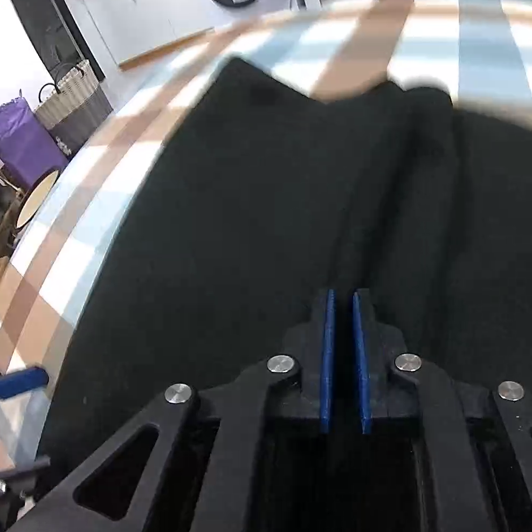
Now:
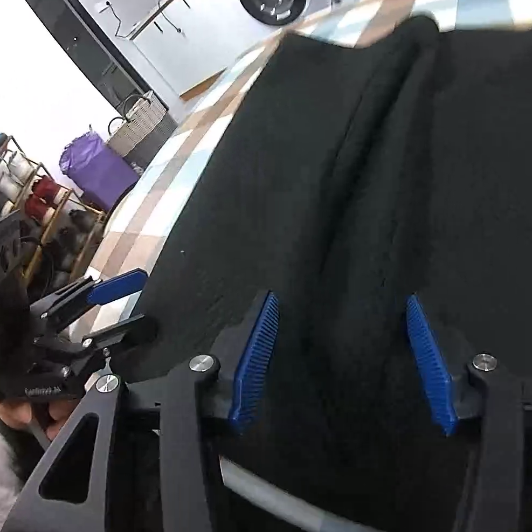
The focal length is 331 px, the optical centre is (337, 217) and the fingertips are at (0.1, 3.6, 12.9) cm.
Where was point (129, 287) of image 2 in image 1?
[25, 384]
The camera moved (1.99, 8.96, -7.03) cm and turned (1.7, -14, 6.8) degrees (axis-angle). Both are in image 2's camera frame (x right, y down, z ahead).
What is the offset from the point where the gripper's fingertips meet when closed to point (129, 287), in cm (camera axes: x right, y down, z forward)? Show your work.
In image 1: (25, 384)
Lens distortion: too large to triangulate
Depth by eye ≈ 22.6 cm
Right of the camera ≈ -17.0 cm
Down from the camera ≈ 5.7 cm
From the fingertips = (right, down, depth) - fingertips = (-17.0, 5.7, 22.6) - (0.1, 3.6, 12.9) = (-17.1, 2.1, 9.7) cm
Would closing now pinch that exact spot? no
